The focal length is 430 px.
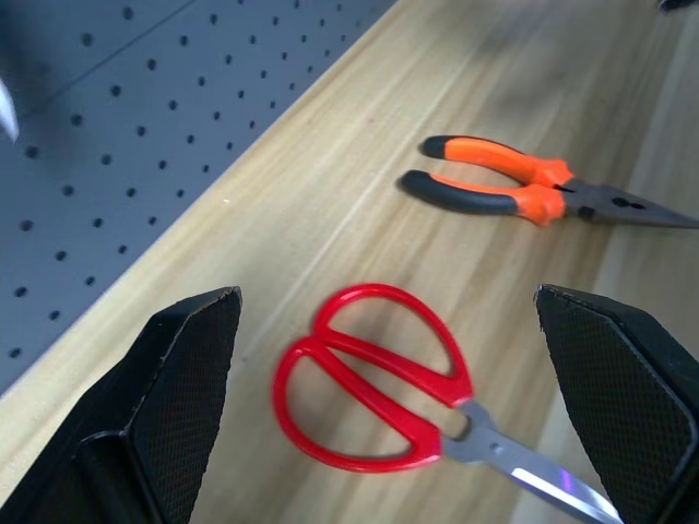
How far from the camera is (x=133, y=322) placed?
23.6 centimetres

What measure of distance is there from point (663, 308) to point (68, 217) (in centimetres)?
29.7

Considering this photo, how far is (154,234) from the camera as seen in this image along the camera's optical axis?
0.27 metres

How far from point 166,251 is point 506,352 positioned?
0.659ft

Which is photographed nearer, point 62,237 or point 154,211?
point 62,237

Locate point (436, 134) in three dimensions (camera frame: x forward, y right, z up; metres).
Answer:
(0.294, 0.061, 0.089)

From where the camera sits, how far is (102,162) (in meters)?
0.22

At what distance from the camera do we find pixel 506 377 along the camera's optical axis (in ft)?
0.64

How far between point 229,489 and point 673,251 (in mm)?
247

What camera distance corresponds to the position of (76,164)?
208 millimetres

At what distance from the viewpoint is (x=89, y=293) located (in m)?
0.24

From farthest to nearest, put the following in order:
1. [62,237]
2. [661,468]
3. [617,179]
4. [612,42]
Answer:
[612,42]
[617,179]
[62,237]
[661,468]

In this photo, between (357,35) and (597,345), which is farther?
(357,35)

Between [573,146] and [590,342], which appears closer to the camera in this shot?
[590,342]

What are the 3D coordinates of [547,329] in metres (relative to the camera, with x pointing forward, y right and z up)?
(0.096, 0.045, -0.015)

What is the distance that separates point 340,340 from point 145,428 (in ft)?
0.50

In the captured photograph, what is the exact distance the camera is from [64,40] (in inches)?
7.18

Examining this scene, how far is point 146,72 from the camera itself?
21.9 cm

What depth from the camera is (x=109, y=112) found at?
211 millimetres

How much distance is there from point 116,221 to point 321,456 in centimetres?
16.9

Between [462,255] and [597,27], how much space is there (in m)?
0.26

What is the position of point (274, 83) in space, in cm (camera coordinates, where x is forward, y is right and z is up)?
(30.5, -5.1, 12.9)

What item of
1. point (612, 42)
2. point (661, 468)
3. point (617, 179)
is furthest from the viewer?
point (612, 42)
